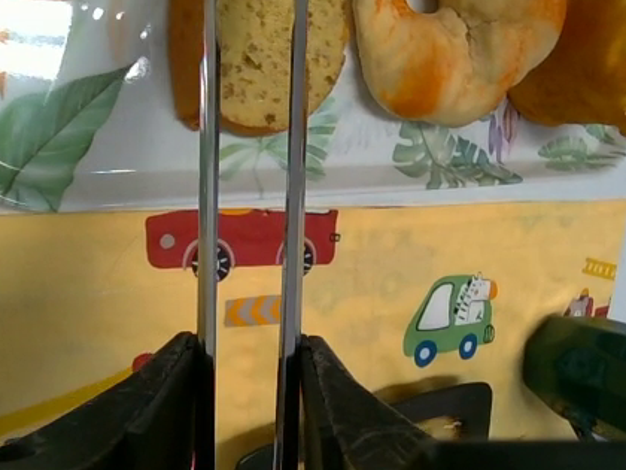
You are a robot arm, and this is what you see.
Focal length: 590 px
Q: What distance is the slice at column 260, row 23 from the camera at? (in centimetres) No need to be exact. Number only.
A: 22
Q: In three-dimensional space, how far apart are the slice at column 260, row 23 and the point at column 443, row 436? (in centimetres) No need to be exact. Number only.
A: 27
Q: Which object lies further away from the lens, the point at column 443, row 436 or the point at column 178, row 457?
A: point at column 443, row 436
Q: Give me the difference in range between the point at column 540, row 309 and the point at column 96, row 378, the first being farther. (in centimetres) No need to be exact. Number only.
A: 20
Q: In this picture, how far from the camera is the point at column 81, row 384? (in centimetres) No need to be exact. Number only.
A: 23
